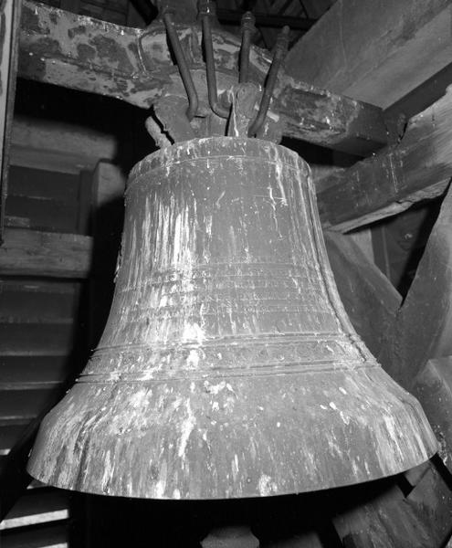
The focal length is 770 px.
Is the large bronze bell at 226,345 small enough across to fit a 1.5 metres opening? Write 1 for yes and 0 for no.
1
Before I pick it up, is the metal rod at 270,80 wider than 0.05 metres? Write 1 for yes and 0 for no.
0
Looking at this photo, what's the depth of the large bronze bell at 226,345 (m)?
1.69
